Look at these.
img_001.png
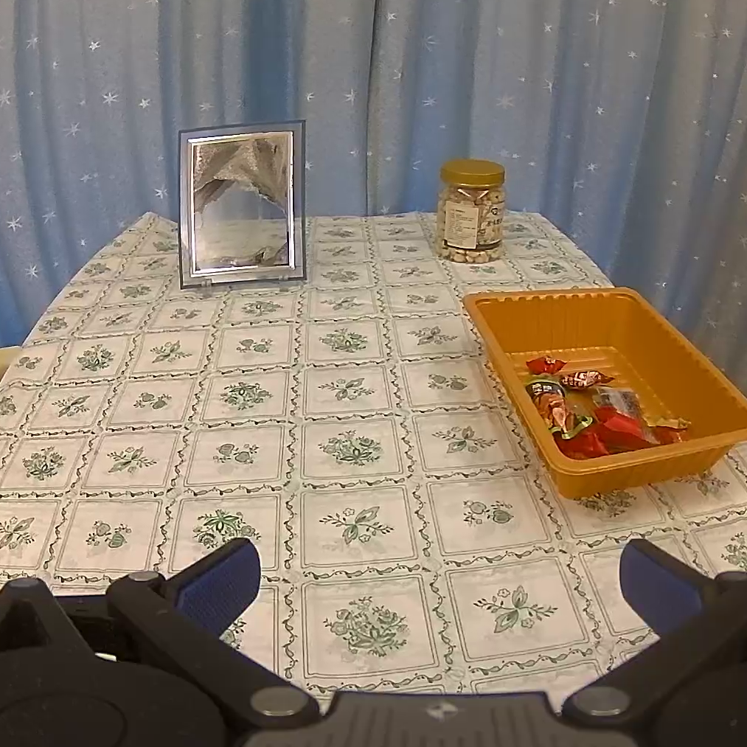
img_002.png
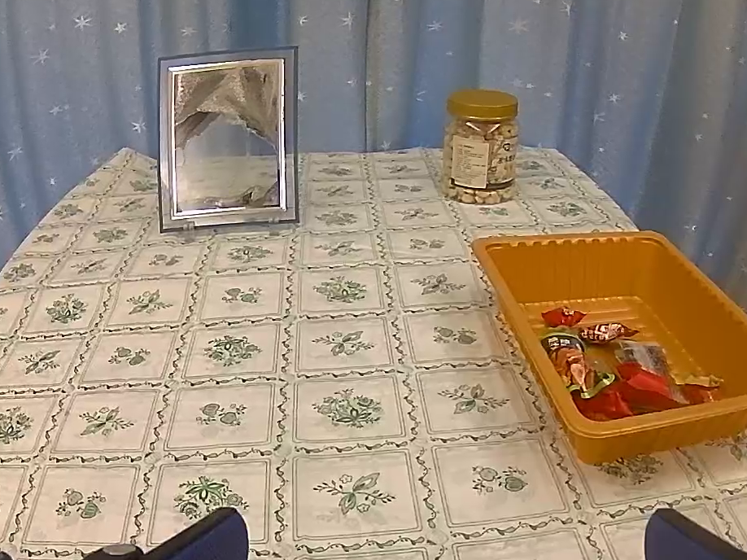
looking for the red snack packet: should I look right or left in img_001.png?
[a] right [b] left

a

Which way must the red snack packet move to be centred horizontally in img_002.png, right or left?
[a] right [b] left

b

